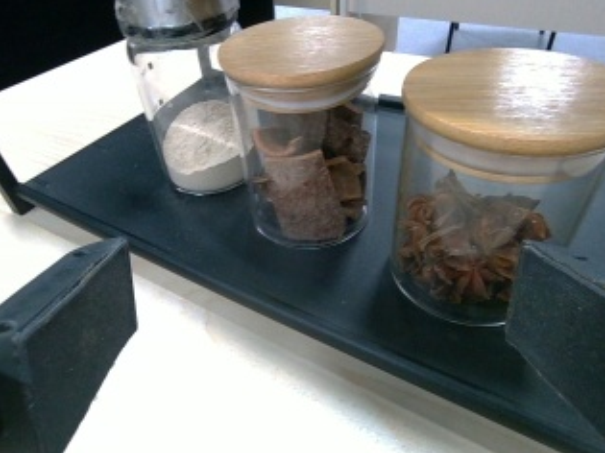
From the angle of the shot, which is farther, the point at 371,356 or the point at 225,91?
the point at 225,91

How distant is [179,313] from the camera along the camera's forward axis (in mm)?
191

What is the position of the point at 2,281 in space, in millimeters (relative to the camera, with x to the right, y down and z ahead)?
(-158, 29, 211)

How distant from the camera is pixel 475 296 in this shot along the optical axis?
6.24 inches

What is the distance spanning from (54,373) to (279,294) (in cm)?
13.3

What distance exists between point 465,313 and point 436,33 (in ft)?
7.80

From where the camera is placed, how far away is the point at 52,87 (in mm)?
407

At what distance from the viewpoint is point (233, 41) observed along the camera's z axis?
17.6 centimetres

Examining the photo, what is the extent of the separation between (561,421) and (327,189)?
11.7cm

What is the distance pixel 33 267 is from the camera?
217 mm

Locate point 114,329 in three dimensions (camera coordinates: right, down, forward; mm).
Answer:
(-33, 18, 72)

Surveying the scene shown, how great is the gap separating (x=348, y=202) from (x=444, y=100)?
76 millimetres

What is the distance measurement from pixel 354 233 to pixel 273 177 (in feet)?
0.17

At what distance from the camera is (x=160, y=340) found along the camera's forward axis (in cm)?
18.0

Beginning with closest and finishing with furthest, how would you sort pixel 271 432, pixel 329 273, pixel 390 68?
pixel 271 432 < pixel 329 273 < pixel 390 68

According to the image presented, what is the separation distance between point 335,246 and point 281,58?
91 mm

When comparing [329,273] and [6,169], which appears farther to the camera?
[6,169]

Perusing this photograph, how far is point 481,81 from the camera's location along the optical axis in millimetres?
137

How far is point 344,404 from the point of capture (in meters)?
0.16

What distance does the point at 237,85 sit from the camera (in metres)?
0.16

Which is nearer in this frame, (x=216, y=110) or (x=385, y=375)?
(x=385, y=375)

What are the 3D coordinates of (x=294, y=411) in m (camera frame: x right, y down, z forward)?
(-0.003, 0.069, 0.155)

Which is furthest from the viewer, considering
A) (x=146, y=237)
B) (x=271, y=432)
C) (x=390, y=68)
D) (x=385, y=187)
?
(x=390, y=68)
